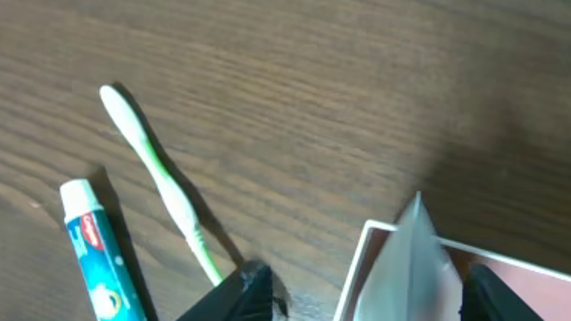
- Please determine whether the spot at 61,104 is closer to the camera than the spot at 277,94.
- No.
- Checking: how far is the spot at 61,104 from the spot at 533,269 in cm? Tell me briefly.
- Best guess: 32 cm.
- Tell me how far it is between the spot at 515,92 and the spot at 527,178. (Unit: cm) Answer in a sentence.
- I get 5 cm.
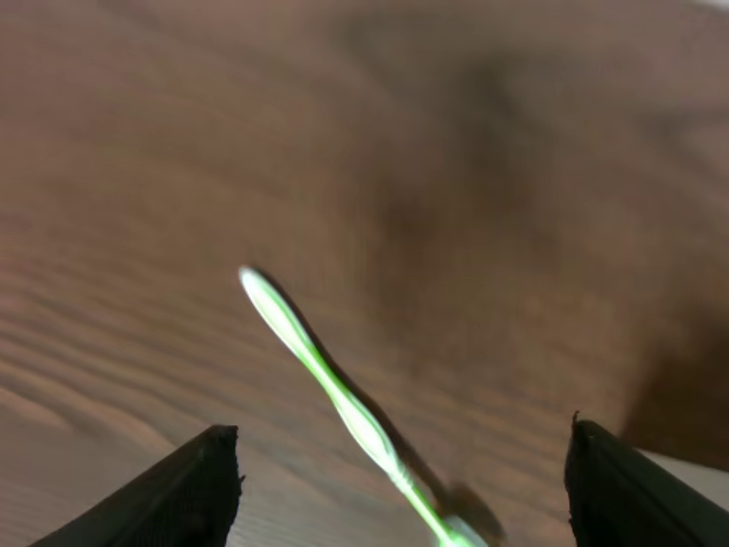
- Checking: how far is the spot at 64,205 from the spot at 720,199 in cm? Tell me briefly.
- Best guess: 37 cm.
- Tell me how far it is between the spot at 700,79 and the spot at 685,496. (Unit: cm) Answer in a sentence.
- I get 32 cm.
